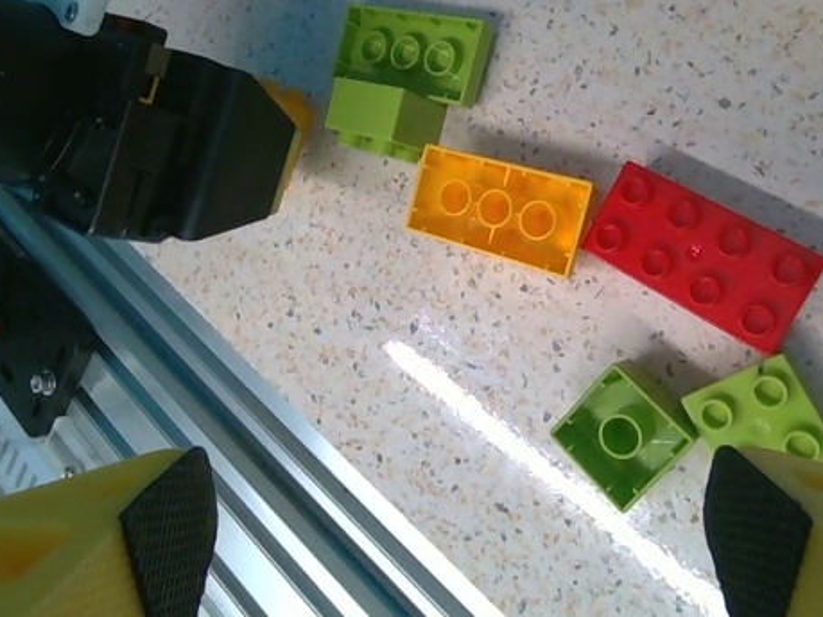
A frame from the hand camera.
Q: If the wrist camera were rolled a half turn about its viewing axis before the shot, which side of the green brick seen at <411, 54> would the red brick seen at <707, 255> appear on, right or left?
A: Left
Q: To slide the red brick seen at <707, 255> horizontally in the image until it touches the orange brick seen at <501, 208>, which way does the red brick seen at <707, 255> move, left or right?
A: Left
Q: If you cropped rows off the bottom of the photo one at a time, which of the green brick seen at <411, 54> or the red brick seen at <707, 255> would disappear first?
A: The red brick
